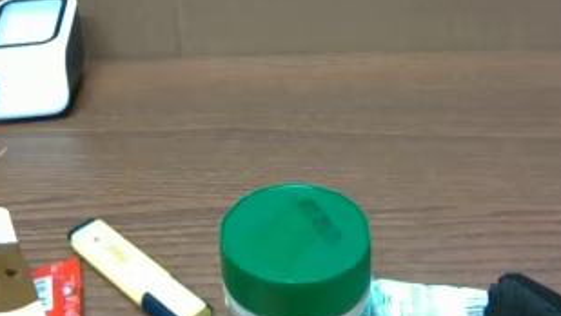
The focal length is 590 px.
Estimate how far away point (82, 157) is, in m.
0.49
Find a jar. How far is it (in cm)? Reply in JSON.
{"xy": [296, 233], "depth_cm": 25.1}
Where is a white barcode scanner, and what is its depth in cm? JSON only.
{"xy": [26, 60], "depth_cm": 53.1}
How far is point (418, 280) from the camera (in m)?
0.33
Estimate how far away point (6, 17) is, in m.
0.58
